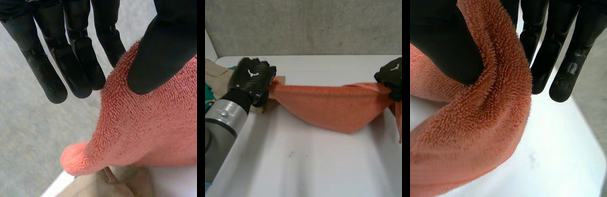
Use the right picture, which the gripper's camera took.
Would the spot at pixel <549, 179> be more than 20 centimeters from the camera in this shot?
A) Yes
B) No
A

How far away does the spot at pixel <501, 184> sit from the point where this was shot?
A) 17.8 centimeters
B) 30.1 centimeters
B

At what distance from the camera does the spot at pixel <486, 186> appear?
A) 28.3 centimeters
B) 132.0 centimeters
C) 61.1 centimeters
A

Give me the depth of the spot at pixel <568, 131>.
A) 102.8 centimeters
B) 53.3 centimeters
B

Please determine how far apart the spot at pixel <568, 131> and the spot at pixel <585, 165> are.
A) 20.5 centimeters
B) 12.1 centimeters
B

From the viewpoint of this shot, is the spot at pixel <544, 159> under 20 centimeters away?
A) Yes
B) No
B

